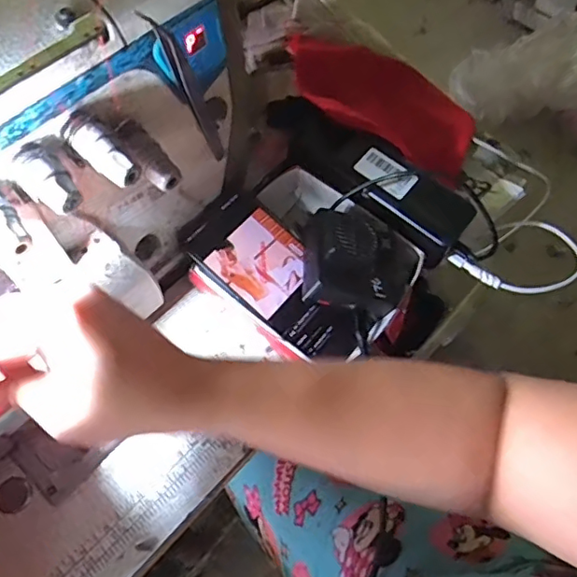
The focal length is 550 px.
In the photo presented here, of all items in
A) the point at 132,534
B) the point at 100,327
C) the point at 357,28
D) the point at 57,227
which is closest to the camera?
the point at 100,327

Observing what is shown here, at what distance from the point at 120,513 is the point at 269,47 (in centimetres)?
45.6

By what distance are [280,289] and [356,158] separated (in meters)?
0.13

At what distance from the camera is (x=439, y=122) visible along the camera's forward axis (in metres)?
0.56

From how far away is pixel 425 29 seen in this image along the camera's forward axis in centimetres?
176.2

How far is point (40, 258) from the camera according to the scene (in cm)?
32.6

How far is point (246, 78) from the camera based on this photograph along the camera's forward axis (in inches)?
16.39

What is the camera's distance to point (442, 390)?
31.0 centimetres

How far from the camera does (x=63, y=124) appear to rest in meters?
0.29

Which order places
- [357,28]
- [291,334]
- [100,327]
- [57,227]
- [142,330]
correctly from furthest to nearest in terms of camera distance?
[357,28] > [291,334] > [57,227] > [142,330] > [100,327]

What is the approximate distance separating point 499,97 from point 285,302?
1.36 metres

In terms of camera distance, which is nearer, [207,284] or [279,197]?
[207,284]

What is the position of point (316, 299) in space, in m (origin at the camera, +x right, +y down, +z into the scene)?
(0.021, 0.008, 0.434)

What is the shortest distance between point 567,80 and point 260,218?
4.646 ft

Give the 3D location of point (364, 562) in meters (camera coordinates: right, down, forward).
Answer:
(0.066, 0.237, 0.482)

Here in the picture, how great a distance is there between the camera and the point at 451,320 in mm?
1098

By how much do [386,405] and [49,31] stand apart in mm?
258

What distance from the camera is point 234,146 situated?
0.44 m

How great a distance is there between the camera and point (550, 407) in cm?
29.5

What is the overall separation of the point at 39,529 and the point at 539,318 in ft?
4.27

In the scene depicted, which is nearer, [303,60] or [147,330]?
[147,330]

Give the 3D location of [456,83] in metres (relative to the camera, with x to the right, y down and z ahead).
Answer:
(0.483, -0.592, 1.597)

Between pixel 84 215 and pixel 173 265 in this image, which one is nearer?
pixel 84 215
